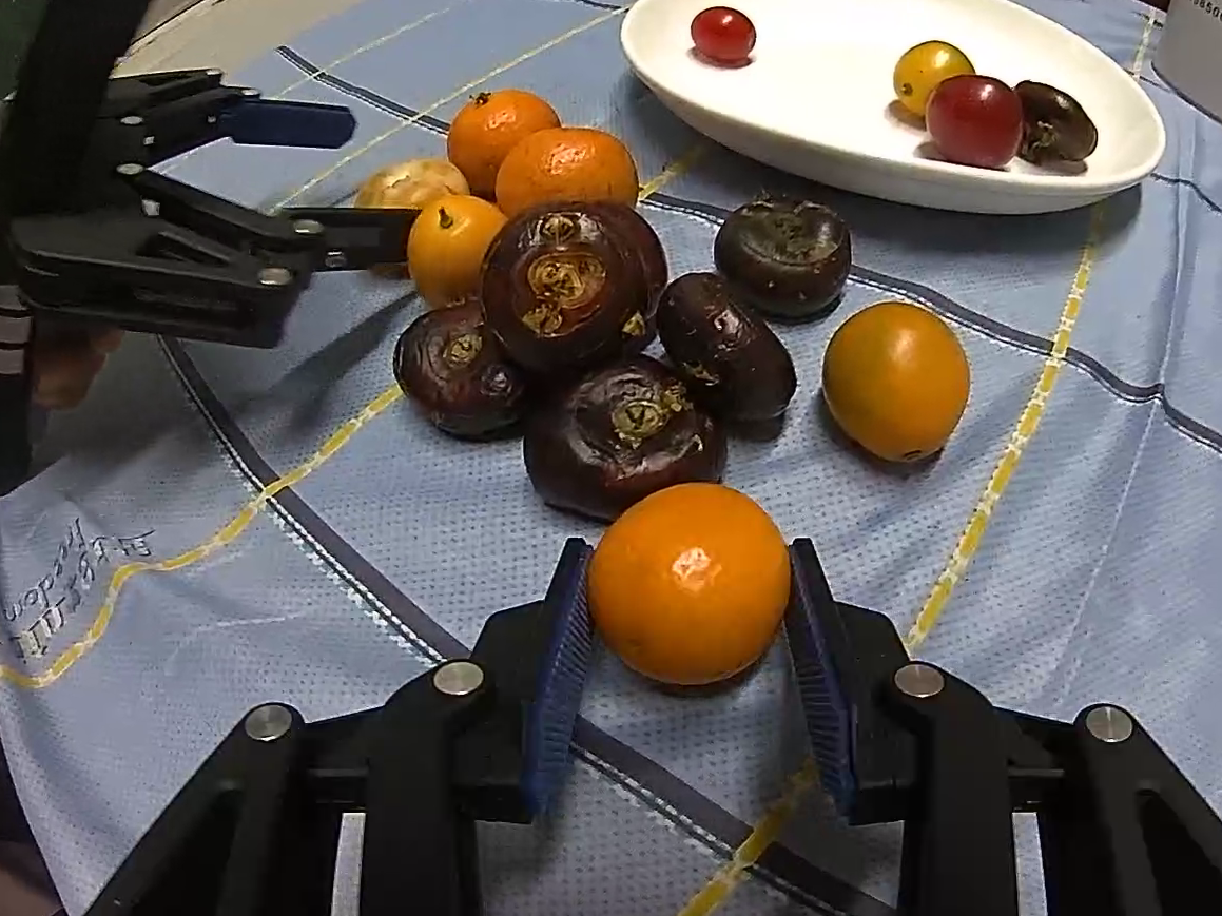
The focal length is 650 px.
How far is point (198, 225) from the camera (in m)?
0.132
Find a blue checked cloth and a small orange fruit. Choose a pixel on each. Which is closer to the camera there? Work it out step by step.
Blue checked cloth: pixel (1216, 520), depth ≈ 13.9 cm
Small orange fruit: pixel (689, 583), depth ≈ 10.0 cm
Depths: 10.0 < 13.9
Closer: small orange fruit
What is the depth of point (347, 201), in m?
0.249
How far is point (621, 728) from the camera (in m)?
0.119
